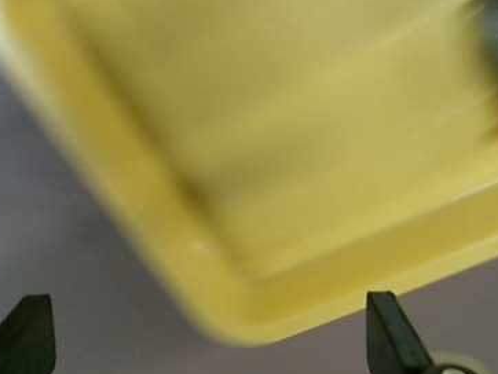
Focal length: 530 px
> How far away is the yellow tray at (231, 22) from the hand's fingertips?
About 0.146 metres
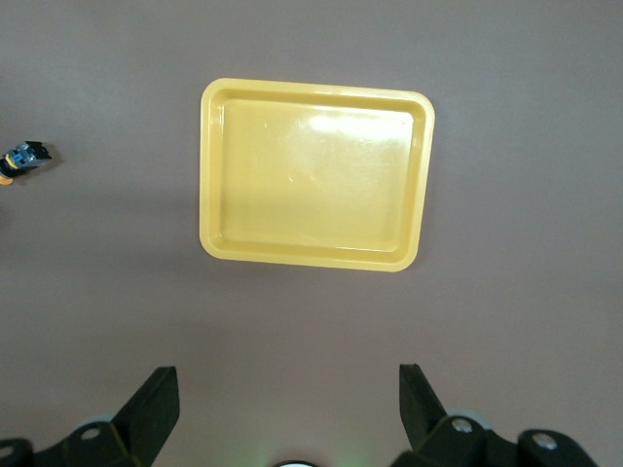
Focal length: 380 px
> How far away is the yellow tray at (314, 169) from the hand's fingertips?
About 0.443 metres
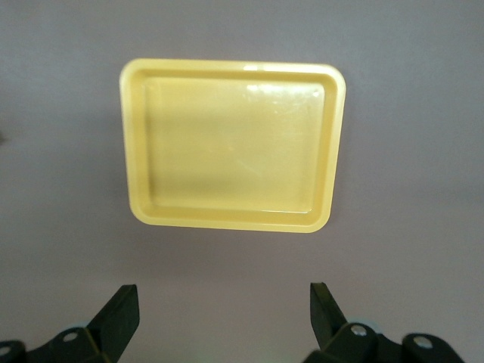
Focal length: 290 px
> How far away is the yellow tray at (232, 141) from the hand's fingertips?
About 0.339 metres
